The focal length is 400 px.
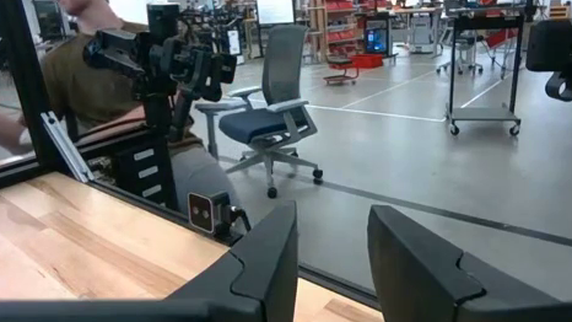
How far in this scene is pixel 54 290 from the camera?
16.28 inches

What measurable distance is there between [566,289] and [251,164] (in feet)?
5.547

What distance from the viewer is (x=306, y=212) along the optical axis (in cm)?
201.4

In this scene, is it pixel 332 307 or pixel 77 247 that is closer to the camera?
pixel 332 307

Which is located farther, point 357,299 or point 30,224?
point 30,224

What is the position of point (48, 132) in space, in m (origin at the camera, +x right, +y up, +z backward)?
(-0.438, 0.054, -0.740)

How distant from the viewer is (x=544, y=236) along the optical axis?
1678mm

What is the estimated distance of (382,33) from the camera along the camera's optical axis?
462.2 cm

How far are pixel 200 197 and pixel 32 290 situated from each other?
0.635ft

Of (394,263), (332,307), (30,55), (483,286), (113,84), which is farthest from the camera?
(113,84)

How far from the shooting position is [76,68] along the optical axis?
1.002m

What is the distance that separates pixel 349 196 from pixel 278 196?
392mm

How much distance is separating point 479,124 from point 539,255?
174.9cm

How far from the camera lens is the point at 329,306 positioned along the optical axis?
0.358 metres

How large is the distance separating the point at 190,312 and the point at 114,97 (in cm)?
109.5

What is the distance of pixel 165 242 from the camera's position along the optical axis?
48.8 centimetres

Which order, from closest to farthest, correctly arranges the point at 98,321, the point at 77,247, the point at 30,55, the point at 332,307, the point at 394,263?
the point at 98,321
the point at 394,263
the point at 332,307
the point at 77,247
the point at 30,55

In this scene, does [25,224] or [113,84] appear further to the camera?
[113,84]

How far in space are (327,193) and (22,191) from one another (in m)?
1.655

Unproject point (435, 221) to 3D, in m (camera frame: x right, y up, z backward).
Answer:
(0.710, -0.288, -1.876)

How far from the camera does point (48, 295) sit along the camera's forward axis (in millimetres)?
409

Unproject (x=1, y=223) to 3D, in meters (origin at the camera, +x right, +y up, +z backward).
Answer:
(-0.404, -0.088, -0.575)

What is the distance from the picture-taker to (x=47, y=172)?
76.0 cm
